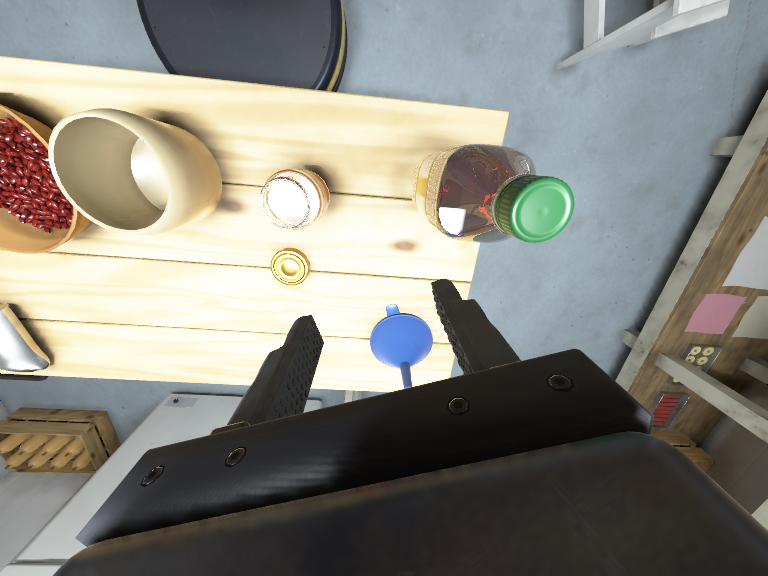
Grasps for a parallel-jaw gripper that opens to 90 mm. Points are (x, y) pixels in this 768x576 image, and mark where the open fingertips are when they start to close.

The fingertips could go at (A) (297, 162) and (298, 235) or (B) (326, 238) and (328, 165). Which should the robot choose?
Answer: A

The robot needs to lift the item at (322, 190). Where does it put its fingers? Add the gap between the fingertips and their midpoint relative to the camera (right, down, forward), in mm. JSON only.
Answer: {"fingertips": [[285, 163], [307, 232]], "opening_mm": 82, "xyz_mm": [-107, -108, 339]}

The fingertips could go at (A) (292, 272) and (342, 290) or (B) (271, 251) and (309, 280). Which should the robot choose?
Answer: B

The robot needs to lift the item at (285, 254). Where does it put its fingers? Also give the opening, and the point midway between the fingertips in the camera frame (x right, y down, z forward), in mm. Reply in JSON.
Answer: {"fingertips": [[270, 249], [311, 281]], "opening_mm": 80, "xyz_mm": [-149, -36, 445]}

